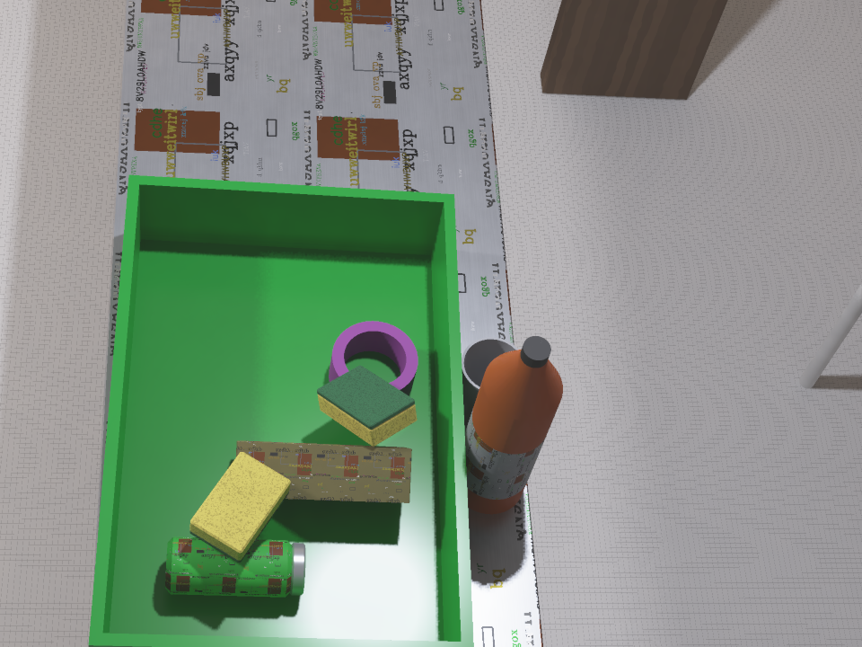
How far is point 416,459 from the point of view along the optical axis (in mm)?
1985

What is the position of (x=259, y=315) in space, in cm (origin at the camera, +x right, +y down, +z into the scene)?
(-21.4, -1.0, 206.2)

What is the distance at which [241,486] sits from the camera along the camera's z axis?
181.1cm

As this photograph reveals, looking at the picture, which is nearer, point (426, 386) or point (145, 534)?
point (145, 534)

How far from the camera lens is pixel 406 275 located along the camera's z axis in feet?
6.97

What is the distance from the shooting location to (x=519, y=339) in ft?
9.87

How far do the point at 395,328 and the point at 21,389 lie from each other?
1035 millimetres

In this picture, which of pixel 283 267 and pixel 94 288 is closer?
pixel 283 267

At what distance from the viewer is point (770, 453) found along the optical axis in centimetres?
295.3

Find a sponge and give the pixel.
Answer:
(240, 507)

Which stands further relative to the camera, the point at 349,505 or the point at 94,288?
the point at 94,288

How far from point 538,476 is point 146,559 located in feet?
3.66

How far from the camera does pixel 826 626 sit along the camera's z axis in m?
2.79

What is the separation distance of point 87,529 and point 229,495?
968mm

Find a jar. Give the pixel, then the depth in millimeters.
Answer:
(232, 577), 1816 millimeters

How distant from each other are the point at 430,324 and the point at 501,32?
1447 mm

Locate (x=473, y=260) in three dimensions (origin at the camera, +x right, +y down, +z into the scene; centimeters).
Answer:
(5.6, -8.3, 215.5)

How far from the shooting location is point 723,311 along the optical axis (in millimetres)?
3104

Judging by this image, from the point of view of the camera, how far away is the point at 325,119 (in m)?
2.25
